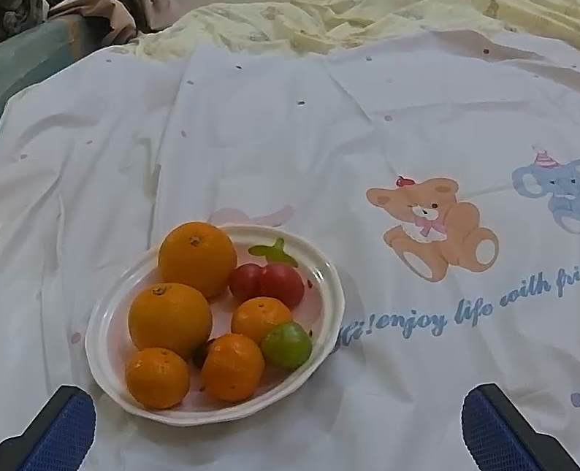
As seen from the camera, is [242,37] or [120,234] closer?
[120,234]

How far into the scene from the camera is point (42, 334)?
334mm

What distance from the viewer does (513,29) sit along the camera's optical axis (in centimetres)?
85.9

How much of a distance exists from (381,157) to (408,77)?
0.244 m

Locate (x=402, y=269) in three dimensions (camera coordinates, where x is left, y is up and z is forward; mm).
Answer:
(-89, -26, 347)

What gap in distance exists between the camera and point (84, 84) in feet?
2.148

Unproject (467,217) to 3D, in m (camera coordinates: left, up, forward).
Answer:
(-0.161, 0.017, 0.389)

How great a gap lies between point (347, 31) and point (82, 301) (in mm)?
842

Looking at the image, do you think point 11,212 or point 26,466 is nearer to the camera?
point 26,466

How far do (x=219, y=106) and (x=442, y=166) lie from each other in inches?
12.56

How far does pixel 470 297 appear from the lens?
1.060 ft

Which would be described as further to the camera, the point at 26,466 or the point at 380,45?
the point at 380,45

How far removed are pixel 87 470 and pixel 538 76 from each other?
0.792m

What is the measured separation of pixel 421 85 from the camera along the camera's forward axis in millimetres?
620

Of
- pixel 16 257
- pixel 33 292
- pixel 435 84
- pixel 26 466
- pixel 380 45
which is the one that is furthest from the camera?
pixel 380 45

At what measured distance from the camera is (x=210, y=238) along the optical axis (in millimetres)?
353

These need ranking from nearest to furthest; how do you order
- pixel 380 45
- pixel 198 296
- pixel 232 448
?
pixel 232 448, pixel 198 296, pixel 380 45

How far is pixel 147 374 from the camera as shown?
0.266 meters

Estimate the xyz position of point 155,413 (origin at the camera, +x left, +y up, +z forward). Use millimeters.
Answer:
(84, -111, 258)

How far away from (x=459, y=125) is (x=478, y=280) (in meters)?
0.258

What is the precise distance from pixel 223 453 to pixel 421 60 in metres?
0.691

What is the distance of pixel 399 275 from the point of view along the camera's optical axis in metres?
0.341

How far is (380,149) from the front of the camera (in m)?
0.492
